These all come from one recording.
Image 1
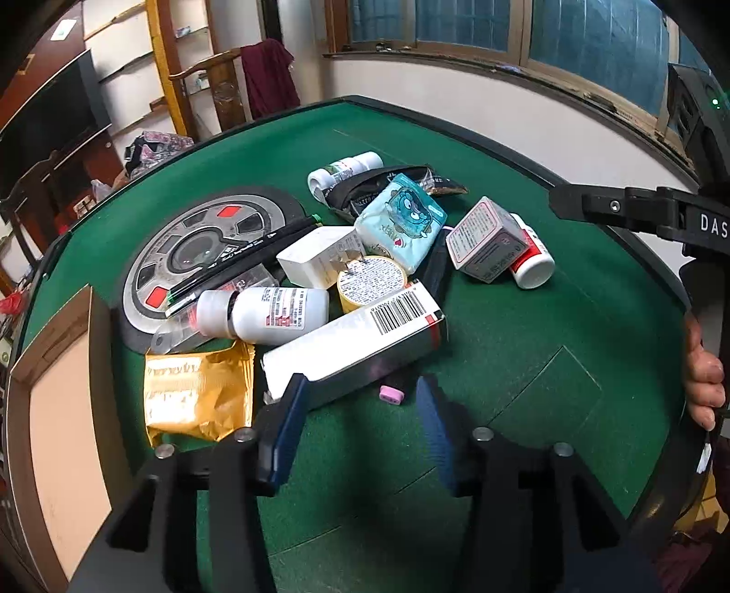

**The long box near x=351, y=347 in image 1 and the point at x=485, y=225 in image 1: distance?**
Approximately 11.8 centimeters.

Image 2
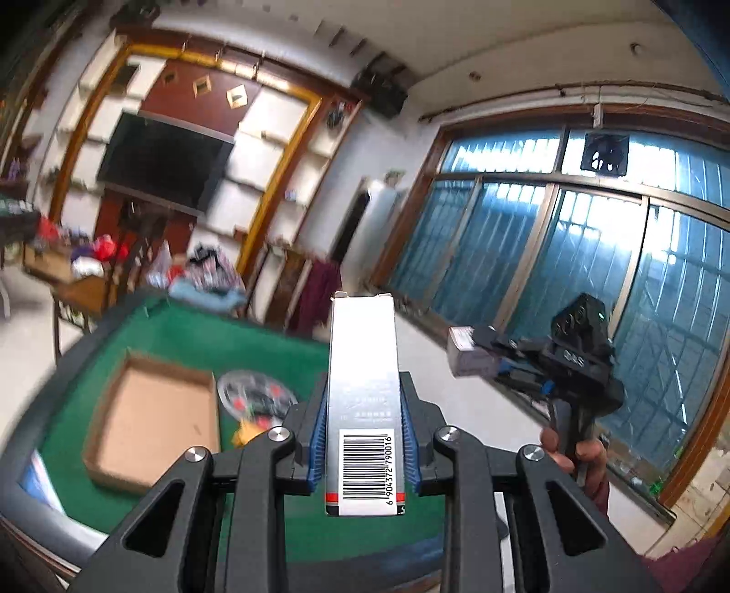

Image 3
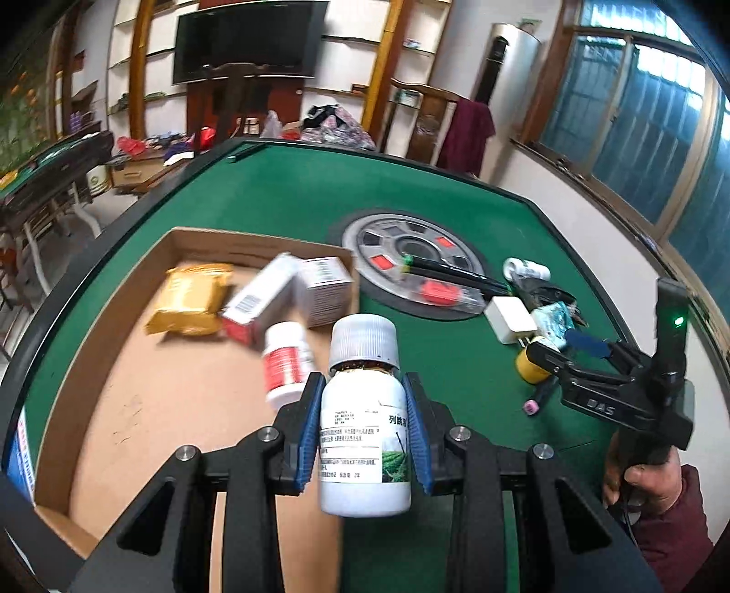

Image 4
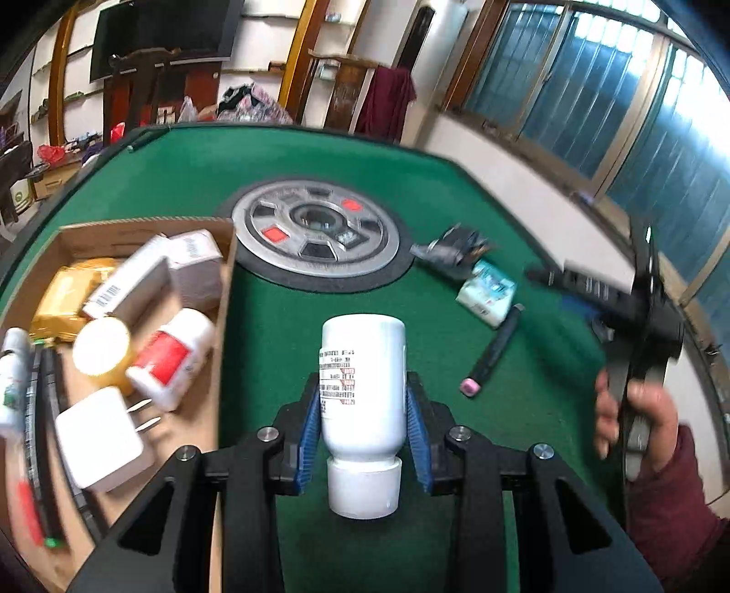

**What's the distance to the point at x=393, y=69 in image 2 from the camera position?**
Looks like 200.9 centimeters.

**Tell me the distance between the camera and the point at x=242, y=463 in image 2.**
6.3 centimeters.

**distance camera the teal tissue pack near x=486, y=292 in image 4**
Looks like 26.5 centimeters.

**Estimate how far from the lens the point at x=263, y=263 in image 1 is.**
20.4 centimeters or so.

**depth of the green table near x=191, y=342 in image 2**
62.6 centimeters.

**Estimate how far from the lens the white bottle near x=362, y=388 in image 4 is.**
That's 9.6 centimeters.

